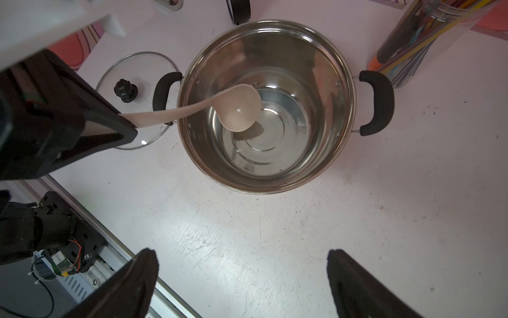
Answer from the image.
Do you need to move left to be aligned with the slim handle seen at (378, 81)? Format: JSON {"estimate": false}
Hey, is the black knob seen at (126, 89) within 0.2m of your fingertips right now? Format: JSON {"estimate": false}
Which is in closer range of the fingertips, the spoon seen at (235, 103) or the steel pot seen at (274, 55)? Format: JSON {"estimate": "spoon"}
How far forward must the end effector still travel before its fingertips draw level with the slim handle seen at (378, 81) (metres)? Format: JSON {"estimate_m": 0.194}
